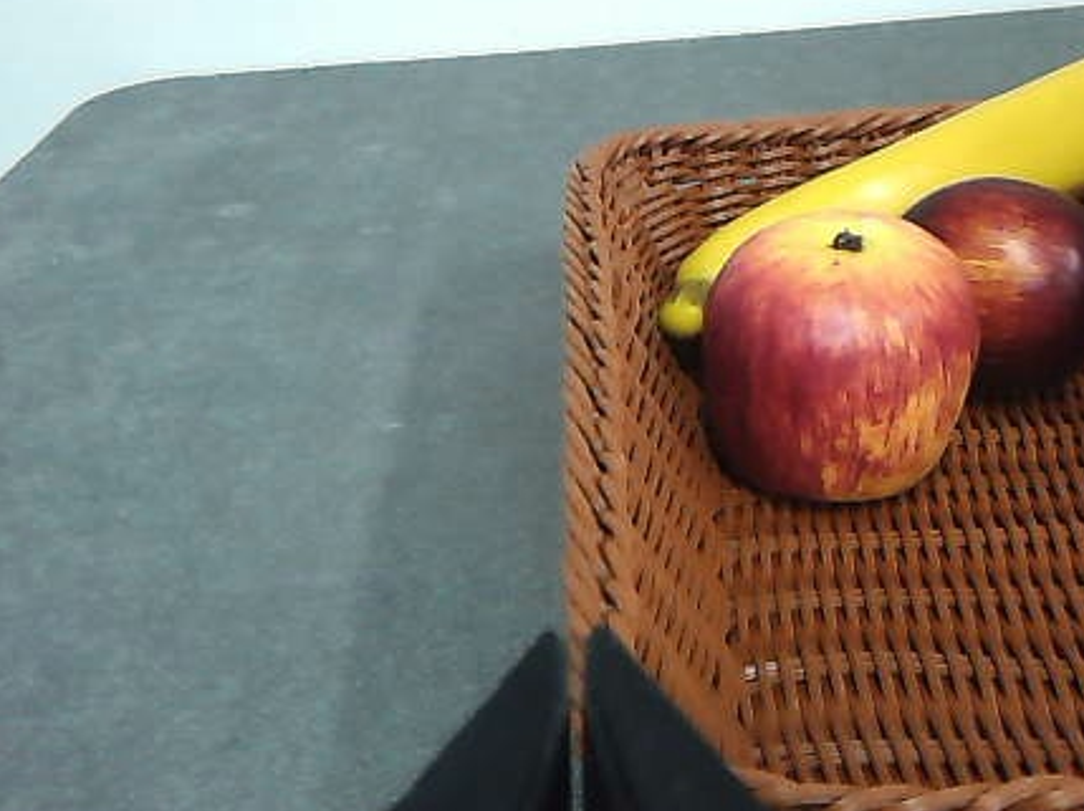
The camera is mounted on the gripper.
Query: Could a parallel gripper set to 3 centimetres close around the apple at (842, 329)?
Options: No | Yes
Result: No
